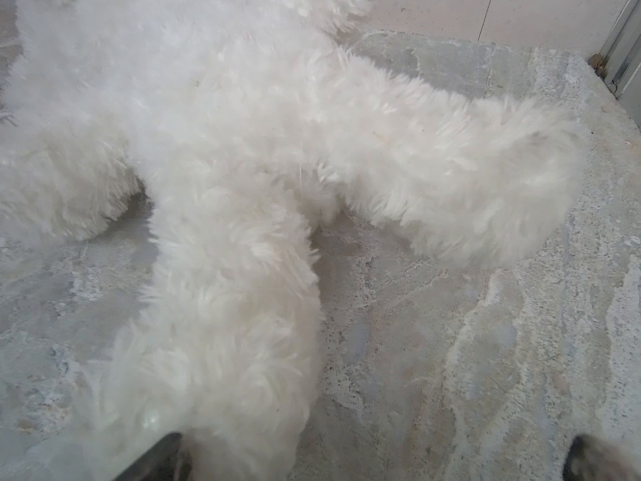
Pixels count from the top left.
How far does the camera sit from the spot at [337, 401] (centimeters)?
16.3
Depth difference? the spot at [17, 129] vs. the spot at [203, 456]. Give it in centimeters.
8.2
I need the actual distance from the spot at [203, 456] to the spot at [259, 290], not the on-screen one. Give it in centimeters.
4.1
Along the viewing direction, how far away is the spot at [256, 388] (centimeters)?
10.1
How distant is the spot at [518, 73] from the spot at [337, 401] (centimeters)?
32.5
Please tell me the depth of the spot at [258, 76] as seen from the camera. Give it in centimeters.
16.3
